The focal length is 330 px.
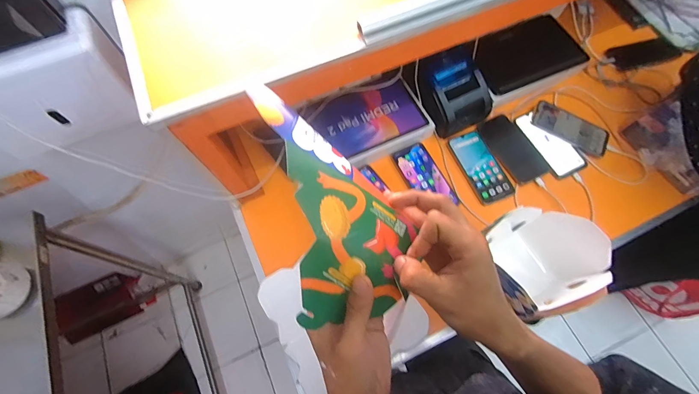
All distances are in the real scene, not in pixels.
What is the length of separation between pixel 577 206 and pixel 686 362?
129.3 centimetres

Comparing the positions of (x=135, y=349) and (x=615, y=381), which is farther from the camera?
(x=135, y=349)

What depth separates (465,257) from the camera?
0.836 feet

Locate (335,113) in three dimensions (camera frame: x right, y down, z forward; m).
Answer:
(-0.031, -0.187, 0.747)

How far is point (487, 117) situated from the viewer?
30.47 inches

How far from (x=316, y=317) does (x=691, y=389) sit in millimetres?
1893

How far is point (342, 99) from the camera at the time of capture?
76.2cm

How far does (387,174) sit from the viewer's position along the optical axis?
2.422 feet

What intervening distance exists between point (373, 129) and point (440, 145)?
6.47 inches

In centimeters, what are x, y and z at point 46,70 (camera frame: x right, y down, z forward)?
(-49.5, -20.6, 54.5)

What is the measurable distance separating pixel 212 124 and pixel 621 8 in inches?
45.58

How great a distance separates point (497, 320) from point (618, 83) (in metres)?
0.873

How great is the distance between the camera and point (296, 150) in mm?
256

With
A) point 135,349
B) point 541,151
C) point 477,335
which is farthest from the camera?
point 135,349

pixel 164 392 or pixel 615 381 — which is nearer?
pixel 615 381

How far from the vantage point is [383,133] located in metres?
0.732

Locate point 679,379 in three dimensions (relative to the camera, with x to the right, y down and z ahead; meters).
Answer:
(1.353, 0.747, 1.366)

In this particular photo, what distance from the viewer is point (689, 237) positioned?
89.6 cm

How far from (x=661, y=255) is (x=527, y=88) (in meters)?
0.711

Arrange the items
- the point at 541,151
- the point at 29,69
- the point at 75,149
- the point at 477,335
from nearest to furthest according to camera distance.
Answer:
the point at 477,335 < the point at 29,69 < the point at 75,149 < the point at 541,151

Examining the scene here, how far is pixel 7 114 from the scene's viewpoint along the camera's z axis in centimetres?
55.3

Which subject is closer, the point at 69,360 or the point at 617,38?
the point at 617,38

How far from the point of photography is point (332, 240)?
0.813 ft
